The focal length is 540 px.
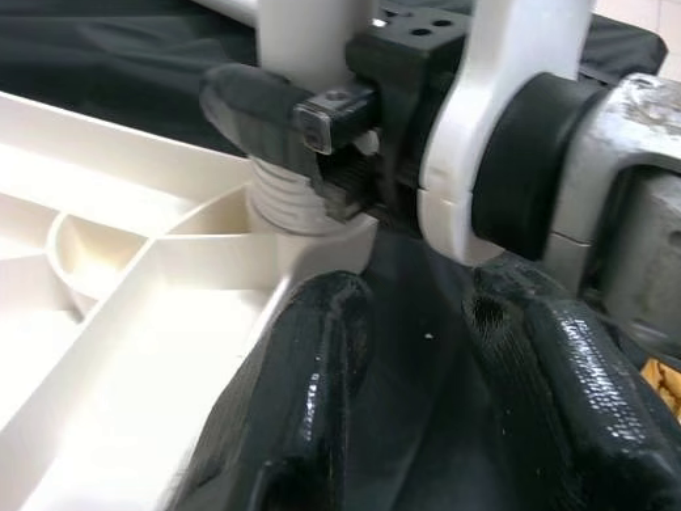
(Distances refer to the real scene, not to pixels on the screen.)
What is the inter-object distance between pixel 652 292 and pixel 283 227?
142mm

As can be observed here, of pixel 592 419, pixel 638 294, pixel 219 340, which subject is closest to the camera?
pixel 592 419

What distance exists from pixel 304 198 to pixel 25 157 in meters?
0.16

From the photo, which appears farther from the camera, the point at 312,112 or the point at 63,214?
the point at 63,214

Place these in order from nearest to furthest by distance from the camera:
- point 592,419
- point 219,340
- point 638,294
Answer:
point 592,419 → point 638,294 → point 219,340

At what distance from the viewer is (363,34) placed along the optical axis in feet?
0.46

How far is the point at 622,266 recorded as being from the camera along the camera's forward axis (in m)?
0.11

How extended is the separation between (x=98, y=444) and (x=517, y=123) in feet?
0.55

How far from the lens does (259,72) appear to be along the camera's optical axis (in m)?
0.17

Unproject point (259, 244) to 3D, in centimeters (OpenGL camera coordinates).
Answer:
(-3.2, 0.5, -22.1)

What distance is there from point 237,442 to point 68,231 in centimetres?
20.4

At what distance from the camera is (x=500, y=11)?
4.33 inches

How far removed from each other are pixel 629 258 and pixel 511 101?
0.141ft

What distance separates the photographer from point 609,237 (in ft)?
0.36

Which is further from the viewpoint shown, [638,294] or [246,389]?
[638,294]

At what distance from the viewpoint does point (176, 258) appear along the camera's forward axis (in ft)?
0.73

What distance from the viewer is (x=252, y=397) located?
0.07m

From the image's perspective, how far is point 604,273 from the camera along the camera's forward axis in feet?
0.37

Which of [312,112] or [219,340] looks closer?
[312,112]

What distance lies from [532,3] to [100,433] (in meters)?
0.18

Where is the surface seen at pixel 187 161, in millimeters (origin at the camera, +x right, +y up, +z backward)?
(-69, 43, -249)

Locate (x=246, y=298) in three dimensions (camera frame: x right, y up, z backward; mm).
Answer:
(-39, -18, -229)

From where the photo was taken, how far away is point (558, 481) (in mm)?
59
